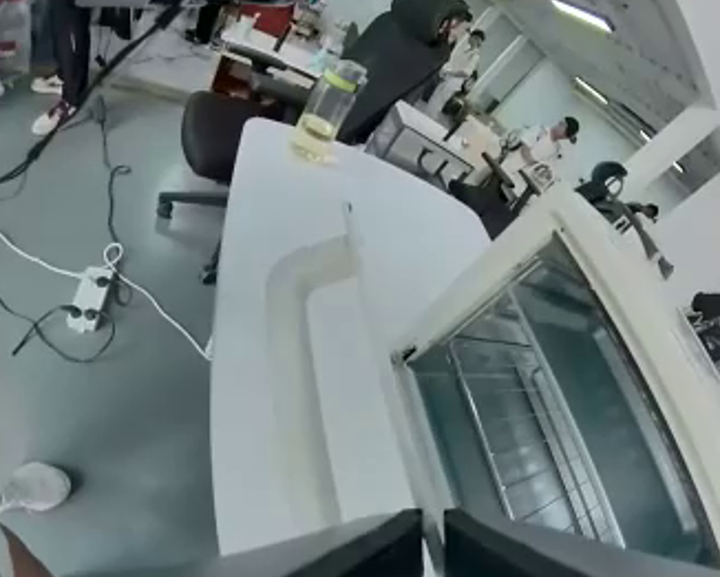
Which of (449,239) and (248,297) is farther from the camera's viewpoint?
(449,239)

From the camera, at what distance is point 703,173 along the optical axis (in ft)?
11.075

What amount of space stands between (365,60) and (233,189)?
0.955 metres

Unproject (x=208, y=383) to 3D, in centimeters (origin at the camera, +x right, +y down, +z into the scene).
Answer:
(-49.0, 28.6, 101.6)

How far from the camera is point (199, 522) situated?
748mm

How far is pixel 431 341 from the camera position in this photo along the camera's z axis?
0.326 m

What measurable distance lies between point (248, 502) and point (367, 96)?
1.163 meters

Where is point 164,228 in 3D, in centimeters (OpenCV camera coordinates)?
(-79.7, -25.6, 132.1)

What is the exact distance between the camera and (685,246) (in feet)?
8.117

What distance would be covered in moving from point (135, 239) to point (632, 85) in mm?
6083

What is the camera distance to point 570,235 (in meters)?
0.205

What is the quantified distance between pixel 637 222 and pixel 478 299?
280.3 centimetres

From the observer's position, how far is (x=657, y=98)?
3.232 meters

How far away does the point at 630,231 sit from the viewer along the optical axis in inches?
84.22

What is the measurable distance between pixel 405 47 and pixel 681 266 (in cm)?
347.5

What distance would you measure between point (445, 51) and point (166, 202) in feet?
3.756

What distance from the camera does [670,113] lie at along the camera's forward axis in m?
3.168

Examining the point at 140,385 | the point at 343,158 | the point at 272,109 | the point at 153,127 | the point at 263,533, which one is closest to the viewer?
the point at 263,533

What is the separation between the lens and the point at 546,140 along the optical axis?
8.887 ft

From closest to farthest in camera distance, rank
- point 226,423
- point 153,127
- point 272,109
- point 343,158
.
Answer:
1. point 226,423
2. point 343,158
3. point 272,109
4. point 153,127

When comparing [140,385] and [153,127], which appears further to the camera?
[153,127]

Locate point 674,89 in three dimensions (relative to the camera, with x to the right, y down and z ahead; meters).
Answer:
(3.472, -2.573, 2.614)

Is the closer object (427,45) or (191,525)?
(191,525)
